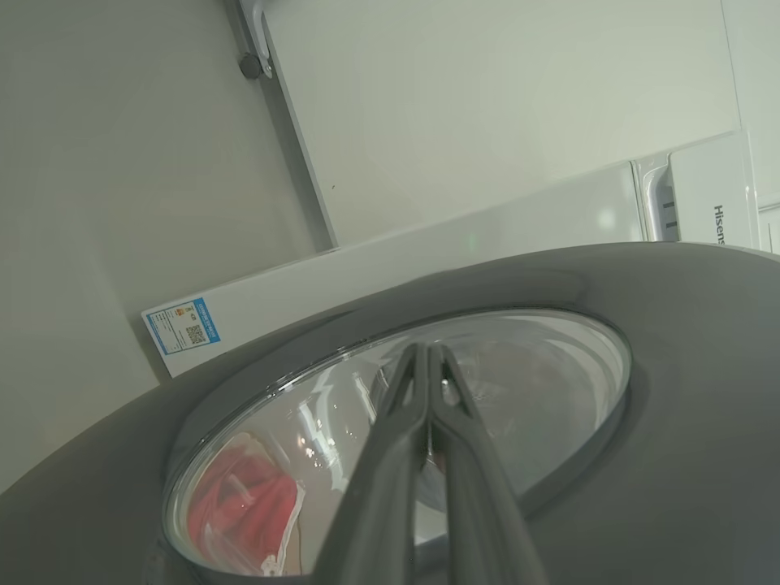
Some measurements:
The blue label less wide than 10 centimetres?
yes
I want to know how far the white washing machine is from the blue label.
Somewhere around 42.5 centimetres.
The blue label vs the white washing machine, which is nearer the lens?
The white washing machine.
